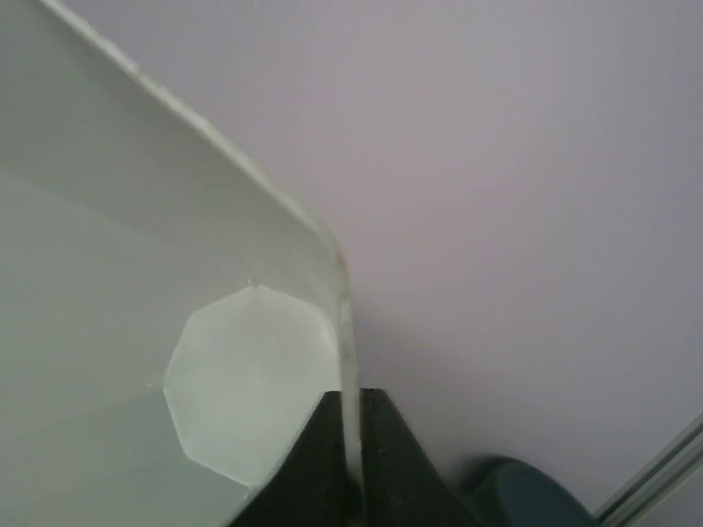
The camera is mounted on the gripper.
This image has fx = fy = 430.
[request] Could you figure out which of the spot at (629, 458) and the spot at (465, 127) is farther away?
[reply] the spot at (629, 458)
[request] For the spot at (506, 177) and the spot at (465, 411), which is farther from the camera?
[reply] the spot at (465, 411)
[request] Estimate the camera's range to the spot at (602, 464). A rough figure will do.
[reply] 63 cm
